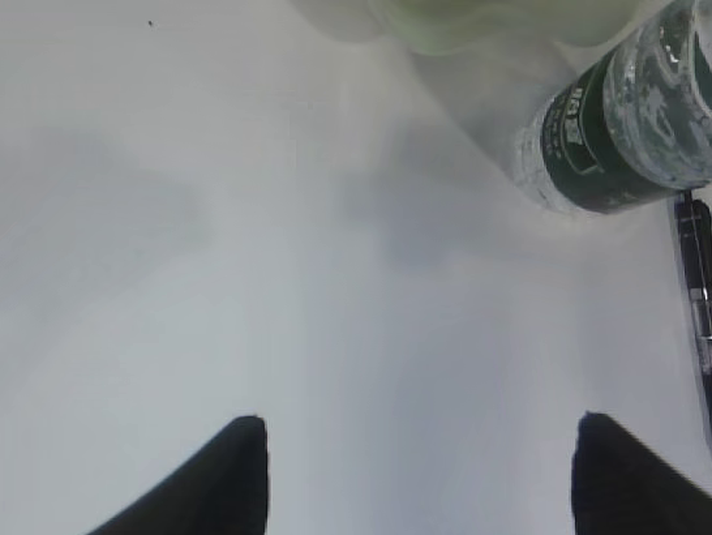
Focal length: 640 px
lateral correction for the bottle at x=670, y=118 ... Right.
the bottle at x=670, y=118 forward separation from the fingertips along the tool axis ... 9.0 centimetres.
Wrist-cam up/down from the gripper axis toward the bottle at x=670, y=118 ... Up.
